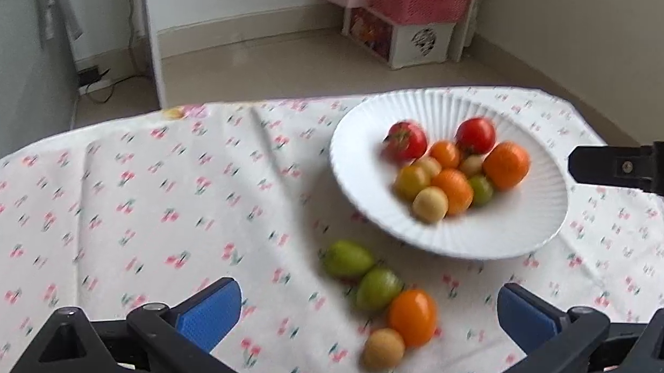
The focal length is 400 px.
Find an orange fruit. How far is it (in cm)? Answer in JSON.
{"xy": [412, 317], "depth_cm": 24.4}
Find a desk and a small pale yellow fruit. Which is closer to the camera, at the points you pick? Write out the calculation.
Desk: pixel (113, 212), depth ≈ 28.8 cm
Small pale yellow fruit: pixel (383, 350), depth ≈ 23.1 cm
Comparison: 23.1 < 28.8
Closer: small pale yellow fruit
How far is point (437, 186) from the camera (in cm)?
31.9
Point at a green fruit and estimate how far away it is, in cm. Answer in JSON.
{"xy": [348, 260], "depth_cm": 27.3}
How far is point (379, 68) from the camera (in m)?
1.231
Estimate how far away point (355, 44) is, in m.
1.340
